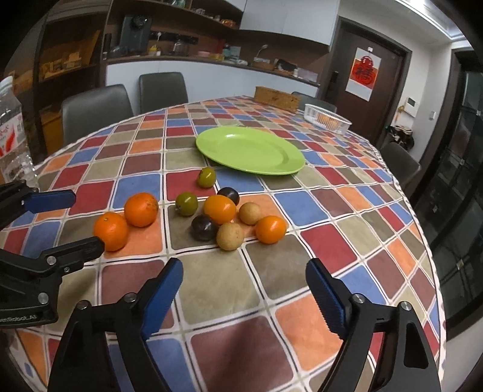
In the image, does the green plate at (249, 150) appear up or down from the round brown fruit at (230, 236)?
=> up
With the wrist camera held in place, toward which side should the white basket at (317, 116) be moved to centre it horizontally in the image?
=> left
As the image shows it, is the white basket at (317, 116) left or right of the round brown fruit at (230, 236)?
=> right
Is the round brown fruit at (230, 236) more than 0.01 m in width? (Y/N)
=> Y
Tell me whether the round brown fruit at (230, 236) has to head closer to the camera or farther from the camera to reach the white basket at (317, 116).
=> farther
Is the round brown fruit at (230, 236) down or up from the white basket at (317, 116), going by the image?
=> down
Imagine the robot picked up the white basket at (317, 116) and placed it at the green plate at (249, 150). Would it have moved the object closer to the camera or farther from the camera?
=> closer
